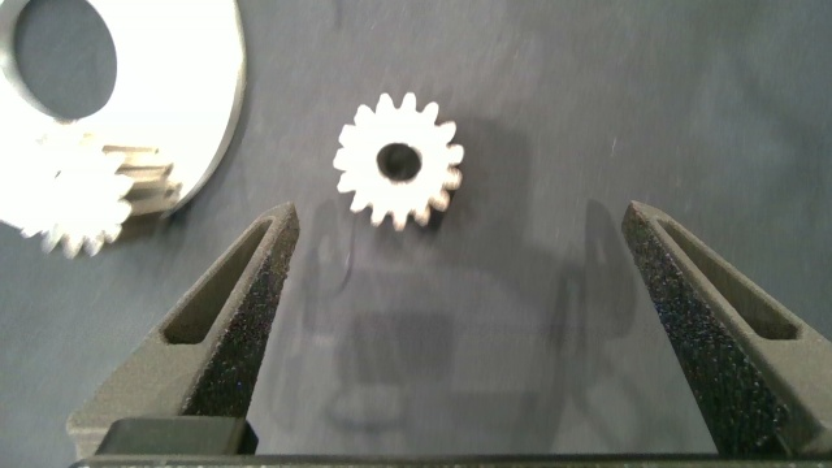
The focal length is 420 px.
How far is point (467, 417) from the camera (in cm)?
17.7
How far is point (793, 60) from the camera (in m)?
0.14
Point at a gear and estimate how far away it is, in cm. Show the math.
Position in the image: (397, 157)
Endpoints: (343, 130), (449, 189)
Size in pixels = √((449 − 343)² + (189 − 130)²) = 121 px
True size ≈ 3.9 cm
Distance = focal length × true size / size in pixels = 420 × 3.9 / 121 = 13.5 cm
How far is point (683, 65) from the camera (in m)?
0.15
